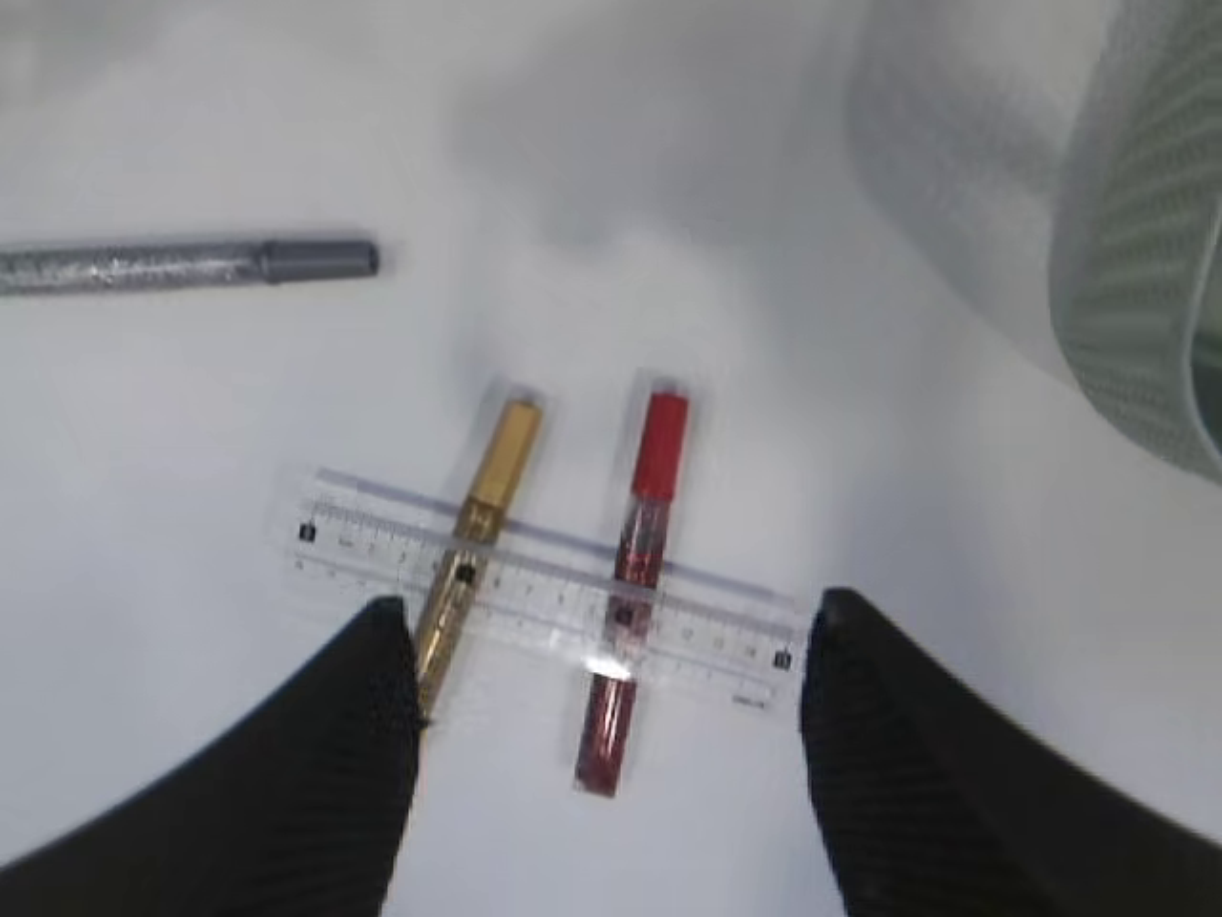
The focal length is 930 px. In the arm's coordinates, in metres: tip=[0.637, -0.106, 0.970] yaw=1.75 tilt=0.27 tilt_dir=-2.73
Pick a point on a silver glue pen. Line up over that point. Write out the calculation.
Silver glue pen: at (182, 264)
Spot straight below the gripper: (631, 412)
Gap right in the image ≈ -0.138 m
Gap up in the image ≈ 0.045 m
Image right, in the arm's axes = (cos(yaw), sin(yaw)) = (cos(1.75), sin(1.75)) = (-0.178, 0.984)
Image up, in the arm's axes = (-sin(yaw), cos(yaw)) = (-0.984, -0.178)
Move = gap right × image right + gap up × image up = -0.138 × (-0.178, 0.984) + 0.045 × (-0.984, -0.178) = (-0.020, -0.144) m
New position = tip + move = (0.637, -0.106) + (-0.020, -0.144) = (0.617, -0.250) m
Distance to move = √((-0.020)² + (-0.144)²) = 0.145 m
Lined up to begin with (within 0.02 m)? 0.145 ≥ 0.02, so no
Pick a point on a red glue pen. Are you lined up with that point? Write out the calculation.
Red glue pen: at (657, 449)
Spot straight below the gripper: (631, 412)
Gap right in the image ≈ 0.008 m
Gap up in the image ≈ -0.011 m
Image right, in the arm's axes = (cos(yaw), sin(yaw)) = (cos(1.75), sin(1.75)) = (-0.178, 0.984)
Image up, in the arm's axes = (-sin(yaw), cos(yaw)) = (-0.984, -0.178)
Move = gap right × image right + gap up × image up = 0.008 × (-0.178, 0.984) + (-0.011) × (-0.984, -0.178) = (0.009, 0.010) m
New position = tip + move = (0.637, -0.106) + (0.009, 0.010) = (0.646, -0.096) m
Distance to move = √(0.009² + 0.010²) = 0.013 m
Lined up (within 0.02 m)? 0.013 < 0.02, so yes
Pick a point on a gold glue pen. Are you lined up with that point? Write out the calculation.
Gold glue pen: at (472, 535)
Spot straight below the gripper: (631, 412)
Gap right in the image ≈ -0.050 m
Gap up in the image ≈ -0.038 m
Image right, in the arm's axes = (cos(yaw), sin(yaw)) = (cos(1.75), sin(1.75)) = (-0.178, 0.984)
Image up, in the arm's axes = (-sin(yaw), cos(yaw)) = (-0.984, -0.178)
Move = gap right × image right + gap up × image up = -0.050 × (-0.178, 0.984) + (-0.038) × (-0.984, -0.178) = (0.046, -0.042) m
New position = tip + move = (0.637, -0.106) + (0.046, -0.042) = (0.683, -0.148) m
Distance to move = √(0.046² + (-0.042)²) = 0.062 m
Lined up (within 0.02 m)? 0.062 ≥ 0.02, so no
